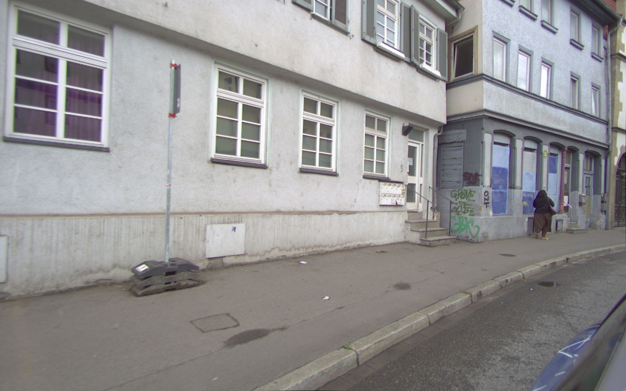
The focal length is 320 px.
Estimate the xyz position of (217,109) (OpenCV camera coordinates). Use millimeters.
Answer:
(-1594, -1374, 5644)

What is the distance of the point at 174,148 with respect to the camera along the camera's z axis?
5092 mm

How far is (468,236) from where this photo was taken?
1087 cm

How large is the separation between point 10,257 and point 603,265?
11.1 metres

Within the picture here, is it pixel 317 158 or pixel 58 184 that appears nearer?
pixel 58 184

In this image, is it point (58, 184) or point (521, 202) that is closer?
point (58, 184)

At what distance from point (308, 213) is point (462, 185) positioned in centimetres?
694

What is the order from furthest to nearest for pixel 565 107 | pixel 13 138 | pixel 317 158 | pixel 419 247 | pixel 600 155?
pixel 600 155, pixel 565 107, pixel 419 247, pixel 317 158, pixel 13 138

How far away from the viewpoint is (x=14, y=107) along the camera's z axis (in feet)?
12.9

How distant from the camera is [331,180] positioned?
7333 millimetres

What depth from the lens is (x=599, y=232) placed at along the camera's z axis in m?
13.1

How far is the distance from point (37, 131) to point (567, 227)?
16.3 metres

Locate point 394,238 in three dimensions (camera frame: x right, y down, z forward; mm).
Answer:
(2336, 1241, 8868)

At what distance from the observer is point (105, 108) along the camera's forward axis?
4.55 m

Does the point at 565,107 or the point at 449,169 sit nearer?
the point at 449,169

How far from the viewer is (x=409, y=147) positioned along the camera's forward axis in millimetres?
9358

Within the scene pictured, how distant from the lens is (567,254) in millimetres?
8332

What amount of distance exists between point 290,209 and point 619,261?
8571 mm

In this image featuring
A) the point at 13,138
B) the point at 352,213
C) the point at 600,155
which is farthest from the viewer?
the point at 600,155

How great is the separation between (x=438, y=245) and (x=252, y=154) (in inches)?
217

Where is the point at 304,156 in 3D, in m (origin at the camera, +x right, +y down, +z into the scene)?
(-0.10, -0.73, 6.93)

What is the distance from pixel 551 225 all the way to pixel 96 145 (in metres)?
12.8

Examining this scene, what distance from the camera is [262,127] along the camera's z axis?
6.30 metres
